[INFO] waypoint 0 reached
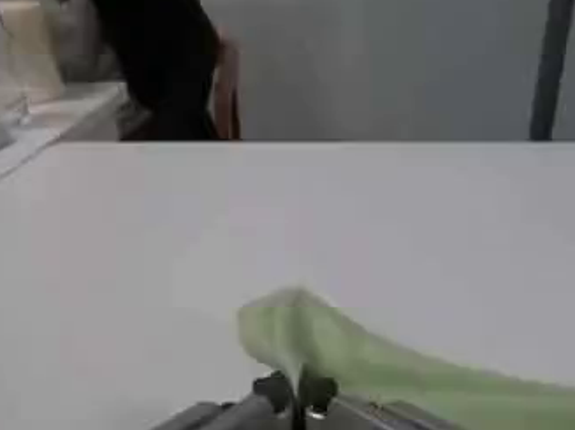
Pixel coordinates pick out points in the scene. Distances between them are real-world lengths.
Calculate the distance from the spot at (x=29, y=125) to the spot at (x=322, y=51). 48.9 inches
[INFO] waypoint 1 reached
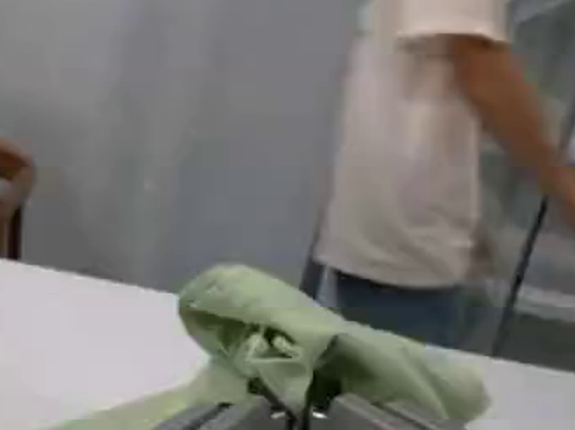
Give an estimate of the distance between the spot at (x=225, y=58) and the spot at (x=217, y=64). 1.3 inches
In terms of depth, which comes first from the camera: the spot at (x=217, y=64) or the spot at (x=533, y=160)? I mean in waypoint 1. the spot at (x=533, y=160)
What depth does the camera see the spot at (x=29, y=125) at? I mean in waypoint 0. 29.5 inches
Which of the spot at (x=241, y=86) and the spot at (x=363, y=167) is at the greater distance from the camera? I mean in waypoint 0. the spot at (x=241, y=86)
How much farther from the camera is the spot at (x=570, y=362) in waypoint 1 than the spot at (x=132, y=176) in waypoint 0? 49.0 inches
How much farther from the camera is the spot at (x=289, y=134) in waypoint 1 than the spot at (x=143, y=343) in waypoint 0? 62.5 inches
